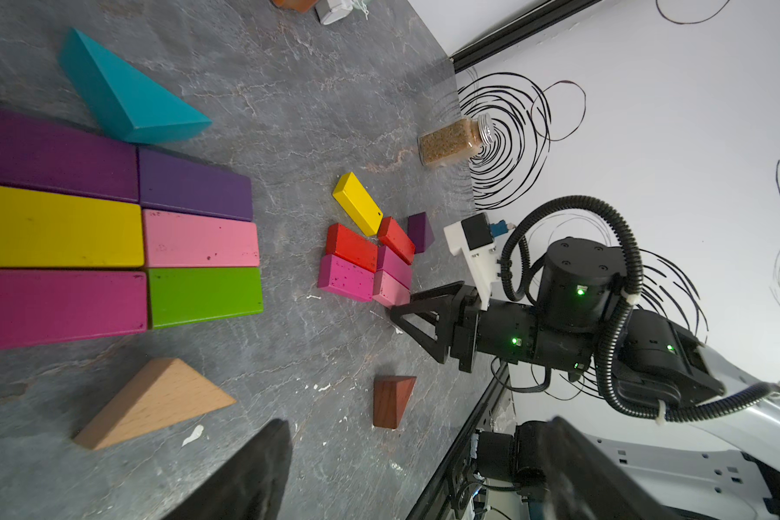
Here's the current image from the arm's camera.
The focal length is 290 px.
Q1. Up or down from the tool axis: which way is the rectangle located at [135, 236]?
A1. For pointing at the rectangle located at [135, 236], the required vertical shift in the gripper's frame is up.

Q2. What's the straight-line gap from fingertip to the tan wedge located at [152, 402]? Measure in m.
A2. Around 0.124 metres, I'd say.

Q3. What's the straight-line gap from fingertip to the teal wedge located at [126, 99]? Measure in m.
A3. Around 0.190 metres, I'd say.

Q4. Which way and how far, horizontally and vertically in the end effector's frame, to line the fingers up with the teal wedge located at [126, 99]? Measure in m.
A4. Go 0.137 metres left and 0.091 metres up.

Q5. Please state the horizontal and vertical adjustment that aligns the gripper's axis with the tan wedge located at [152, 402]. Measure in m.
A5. The gripper should go 0.119 metres left and 0.024 metres down.

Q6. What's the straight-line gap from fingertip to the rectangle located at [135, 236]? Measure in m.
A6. Around 0.162 metres, I'd say.

